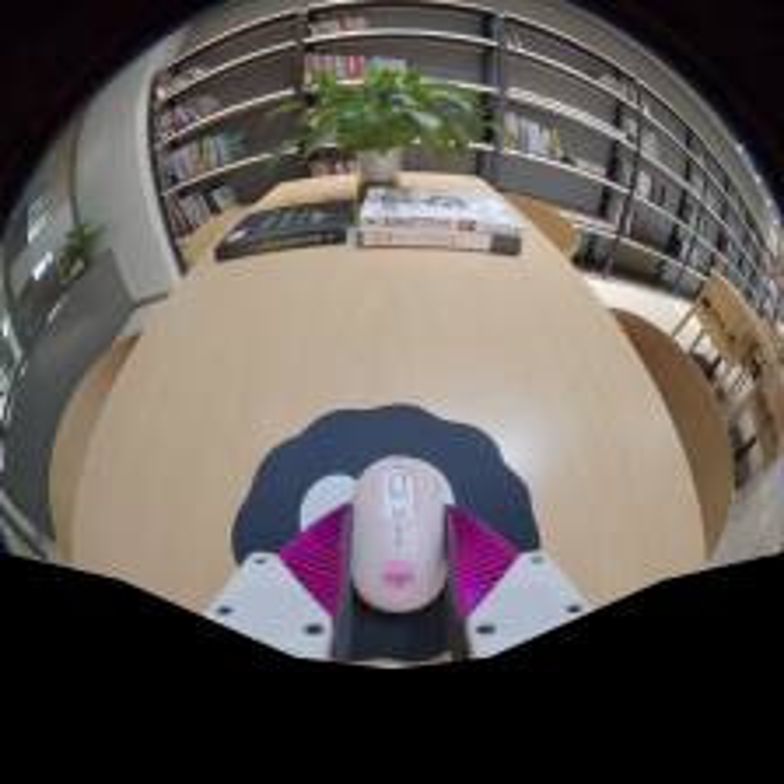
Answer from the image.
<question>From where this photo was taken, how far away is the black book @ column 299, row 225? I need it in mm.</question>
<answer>456</answer>
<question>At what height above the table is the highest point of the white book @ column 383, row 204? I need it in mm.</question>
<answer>53</answer>
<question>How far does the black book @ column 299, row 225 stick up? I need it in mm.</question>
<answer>29</answer>
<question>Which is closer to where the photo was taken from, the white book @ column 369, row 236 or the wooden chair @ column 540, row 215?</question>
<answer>white book</answer>
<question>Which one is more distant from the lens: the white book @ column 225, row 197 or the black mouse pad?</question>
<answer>white book</answer>
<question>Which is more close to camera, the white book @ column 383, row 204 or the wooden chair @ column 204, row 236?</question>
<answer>white book</answer>
